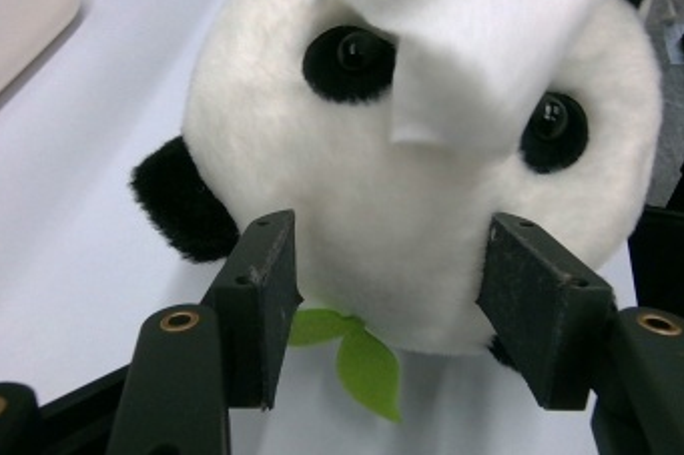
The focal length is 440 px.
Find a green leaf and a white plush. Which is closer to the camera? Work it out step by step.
Green leaf: at (368, 363), depth ~ 13.5 cm
White plush: at (394, 201), depth ~ 10.8 cm
Comparison: 10.8 < 13.5
Closer to the camera: white plush
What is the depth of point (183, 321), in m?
0.066
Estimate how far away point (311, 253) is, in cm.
12.2
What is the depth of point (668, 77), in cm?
116.6
